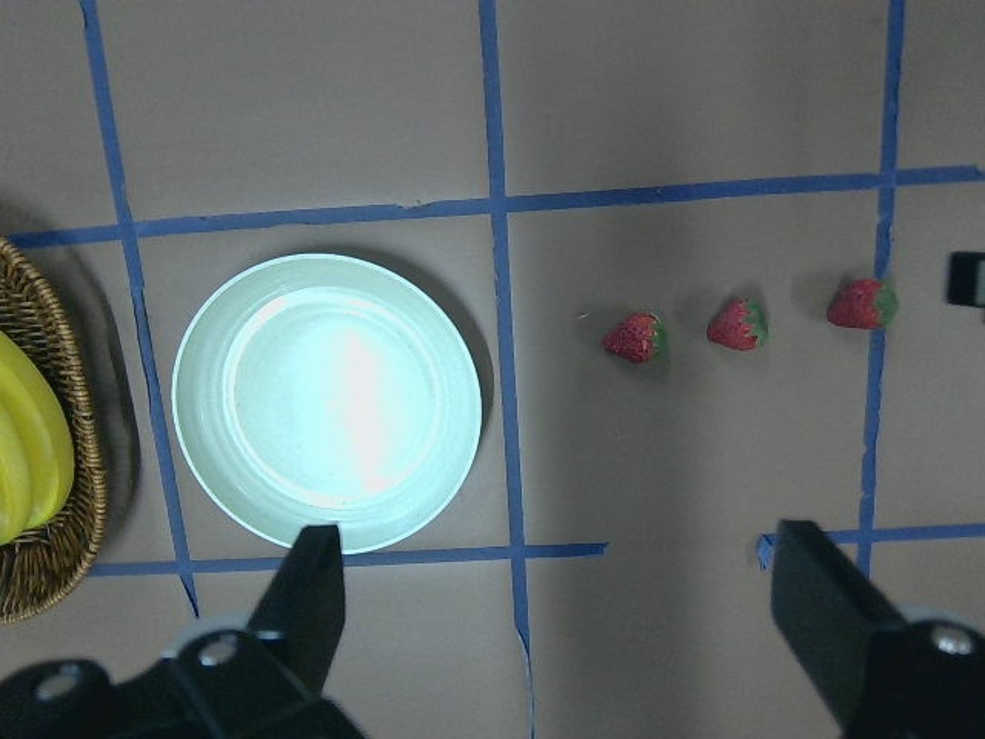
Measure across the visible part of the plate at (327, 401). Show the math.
True size ≈ 19.7 cm
Edge pixels: (173, 403), (480, 403)
Size in the image = 480 − 173 = 307 px
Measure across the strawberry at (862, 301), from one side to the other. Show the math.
True size ≈ 2.9 cm
Edge pixels: (862, 280), (862, 328)
Size in the image = 328 − 280 = 48 px
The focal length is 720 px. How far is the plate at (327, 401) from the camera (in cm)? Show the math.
Depth = focal length × true size / size in the image = 720 × 19.7 / 307 = 46.2 cm
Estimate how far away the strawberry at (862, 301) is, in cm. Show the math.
Depth = focal length × true size / size in the image = 720 × 2.9 / 48 = 43.5 cm
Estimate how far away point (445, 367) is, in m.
0.46
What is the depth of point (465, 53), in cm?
42.5
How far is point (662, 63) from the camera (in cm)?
42.4
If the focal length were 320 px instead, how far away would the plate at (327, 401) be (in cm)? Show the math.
Depth = focal length × true size / size in the image = 320 × 19.7 / 307 = 20.5 cm
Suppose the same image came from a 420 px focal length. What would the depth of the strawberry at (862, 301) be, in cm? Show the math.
Depth = focal length × true size / size in the image = 420 × 2.9 / 48 = 25.4 cm
